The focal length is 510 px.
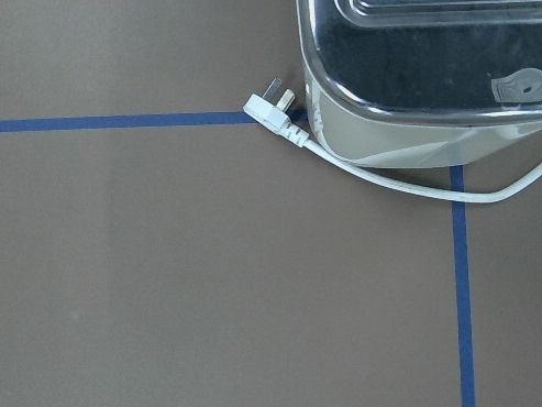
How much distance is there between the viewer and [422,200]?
1.281ft

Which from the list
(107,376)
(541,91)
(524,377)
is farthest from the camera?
(107,376)

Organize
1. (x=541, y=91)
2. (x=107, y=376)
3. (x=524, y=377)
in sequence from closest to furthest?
1. (x=541, y=91)
2. (x=524, y=377)
3. (x=107, y=376)

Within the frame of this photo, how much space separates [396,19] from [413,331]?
0.249m

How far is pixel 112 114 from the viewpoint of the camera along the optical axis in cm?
41.7

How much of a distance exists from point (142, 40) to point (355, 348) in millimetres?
299

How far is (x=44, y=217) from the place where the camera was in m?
0.417

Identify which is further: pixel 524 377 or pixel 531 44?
pixel 524 377

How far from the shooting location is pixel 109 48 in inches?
16.58

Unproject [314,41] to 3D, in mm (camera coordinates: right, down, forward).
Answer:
(19, -72, 223)

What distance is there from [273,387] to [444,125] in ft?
0.836

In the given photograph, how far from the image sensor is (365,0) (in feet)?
0.723

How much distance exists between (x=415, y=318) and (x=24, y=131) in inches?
13.57

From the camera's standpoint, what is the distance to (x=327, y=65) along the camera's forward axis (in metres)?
0.222

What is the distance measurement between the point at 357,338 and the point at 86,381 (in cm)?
21.3

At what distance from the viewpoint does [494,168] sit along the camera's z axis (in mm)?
387

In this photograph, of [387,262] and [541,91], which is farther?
[387,262]

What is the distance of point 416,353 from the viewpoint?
384mm

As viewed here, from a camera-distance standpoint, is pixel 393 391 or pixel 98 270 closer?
pixel 393 391

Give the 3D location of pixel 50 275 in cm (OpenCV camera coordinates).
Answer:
(-17.5, 5.7, 41.3)

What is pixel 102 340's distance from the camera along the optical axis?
406 mm

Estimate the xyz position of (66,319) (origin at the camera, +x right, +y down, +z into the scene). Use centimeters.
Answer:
(-16.0, 9.1, 41.0)

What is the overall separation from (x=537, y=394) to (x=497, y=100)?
0.871ft
